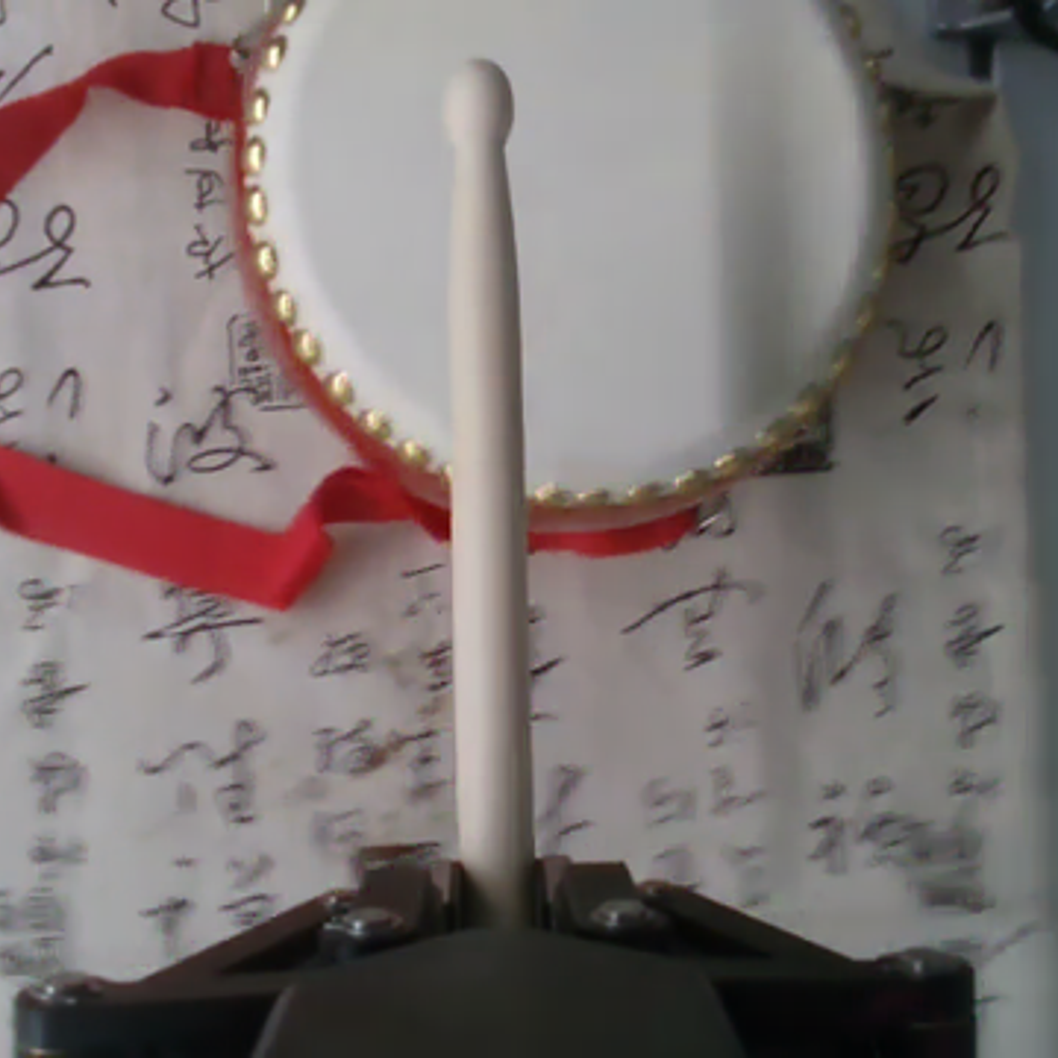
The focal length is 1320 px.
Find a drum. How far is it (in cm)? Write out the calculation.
Position in the image: (697, 151)
Edges: (254, 264), (883, 264)
Span in pixels = 883 − 254 = 629 px
True span ≈ 15.8 cm
Depth = focal length × true span ÷ span in pixels = 1320 × 15.8 ÷ 629 = 33.2 cm
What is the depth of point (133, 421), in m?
0.43
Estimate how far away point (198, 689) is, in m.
0.44
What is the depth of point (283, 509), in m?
0.44
